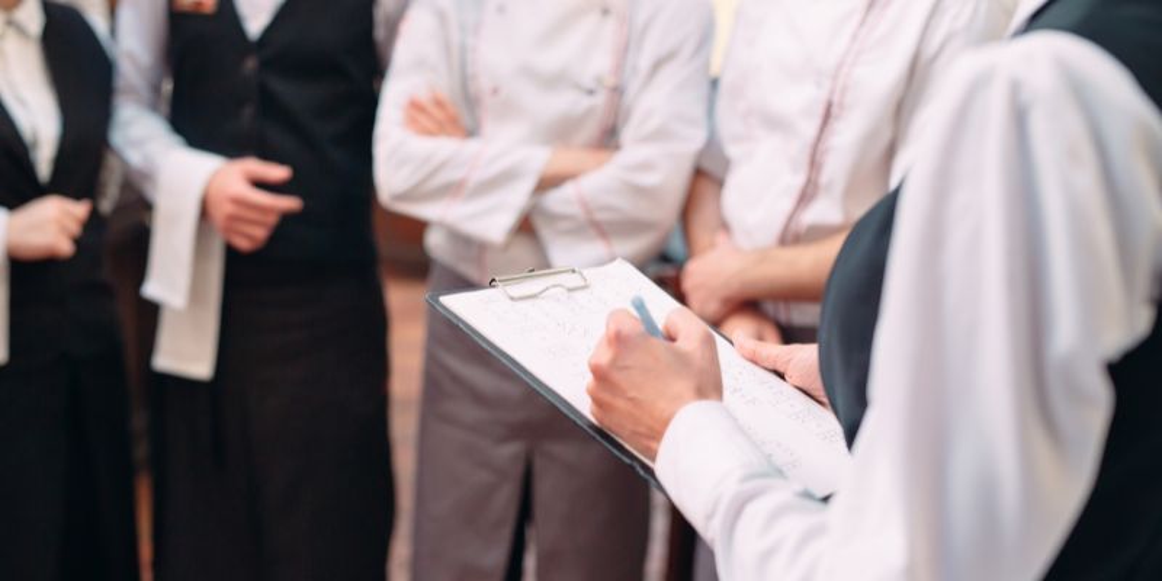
1. What's the distance from my viewpoint to the clipboard at (575, 327)? No need to be exact.
around 4 feet
2. Which is the more distant of pixel (12, 340) and the metal clipboard clip at (538, 276)?
pixel (12, 340)
3. Now determine: pixel (1090, 323) or pixel (799, 124), which is farther from the camera?
pixel (799, 124)
4. From the camera, how far is pixel (320, 252)? No need to be exact.
around 6 feet
